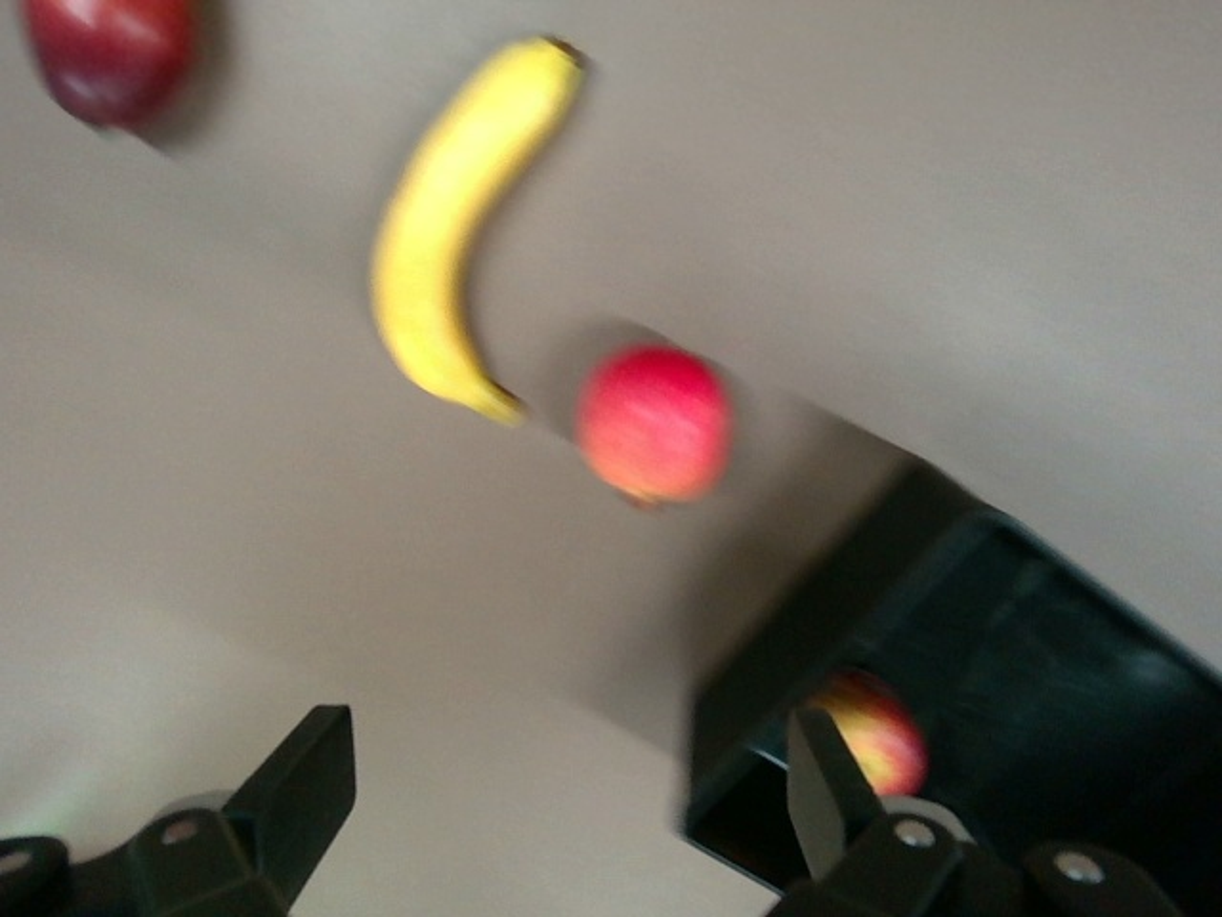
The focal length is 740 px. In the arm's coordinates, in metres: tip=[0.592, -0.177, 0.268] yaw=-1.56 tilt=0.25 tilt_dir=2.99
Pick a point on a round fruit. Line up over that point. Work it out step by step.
Round fruit: at (655, 425)
Going straight down, the gripper lands at: (611, 455)
Offset right in the image ≈ 0.022 m
Offset up in the image ≈ 0.017 m
Image right, in the arm's axes = (cos(yaw), sin(yaw)) = (cos(-1.56), sin(-1.56)) = (0.011, -1.000)
Image up, in the arm's axes = (-sin(yaw), cos(yaw)) = (1.000, 0.011)
Move = offset right · image right + offset up · image up = 0.022 · (0.011, -1.000) + 0.017 · (1.000, 0.011) = (0.017, -0.022) m
New position = tip + move = (0.592, -0.177) + (0.017, -0.022) = (0.609, -0.199) m
Distance to move = √(0.017² + (-0.022)²) = 0.028 m
Lined up before the move (within 0.02 m)? 0.028 ≥ 0.02, so no
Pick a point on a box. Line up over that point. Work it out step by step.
Box: at (1070, 648)
Going straight down, the gripper lands at: (611, 455)
Offset right in the image ≈ 0.279 m
Offset up in the image ≈ -0.150 m
Image right, in the arm's axes = (cos(yaw), sin(yaw)) = (cos(-1.56), sin(-1.56)) = (0.011, -1.000)
Image up, in the arm's axes = (-sin(yaw), cos(yaw)) = (1.000, 0.011)
Move = offset right · image right + offset up · image up = 0.279 · (0.011, -1.000) + (-0.150) · (1.000, 0.011) = (-0.147, -0.281) m
New position = tip + move = (0.592, -0.177) + (-0.147, -0.281) = (0.445, -0.458) m
Distance to move = √((-0.147)² + (-0.281)²) = 0.317 m
Lined up before the move (within 0.02 m)? 0.317 ≥ 0.02, so no
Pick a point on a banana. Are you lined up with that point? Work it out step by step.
Banana: at (449, 232)
Going straight down, the gripper lands at: (611, 455)
Offset right in the image ≈ -0.077 m
Offset up in the image ≈ 0.106 m
Image right, in the arm's axes = (cos(yaw), sin(yaw)) = (cos(-1.56), sin(-1.56)) = (0.011, -1.000)
Image up, in the arm's axes = (-sin(yaw), cos(yaw)) = (1.000, 0.011)
Move = offset right · image right + offset up · image up = -0.077 · (0.011, -1.000) + 0.106 · (1.000, 0.011) = (0.105, 0.078) m
New position = tip + move = (0.592, -0.177) + (0.105, 0.078) = (0.697, -0.099) m
Distance to move = √(0.105² + 0.078²) = 0.131 m
Lined up (within 0.02 m)? 0.131 ≥ 0.02, so no
